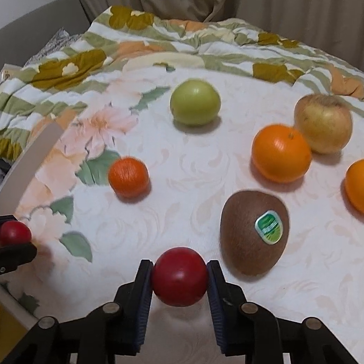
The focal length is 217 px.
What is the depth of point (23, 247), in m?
0.134
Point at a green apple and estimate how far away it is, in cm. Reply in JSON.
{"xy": [195, 102], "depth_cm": 19.7}
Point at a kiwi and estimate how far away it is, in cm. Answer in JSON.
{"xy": [253, 231], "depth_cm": 13.2}
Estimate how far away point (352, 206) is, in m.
0.171
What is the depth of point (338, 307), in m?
0.133
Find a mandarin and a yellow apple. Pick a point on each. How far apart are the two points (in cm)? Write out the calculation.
Mandarin: pixel (128, 178), depth ≈ 17.6 cm
Yellow apple: pixel (323, 123), depth ≈ 16.1 cm
Offset in the image plane ≈ 19.1 cm
Depth offset = 17.6 - 16.1 = 1.5 cm
Total distance = √(offset in the image plane² + depth offset²) = √(19.1² + 1.5²) = 19.2 cm
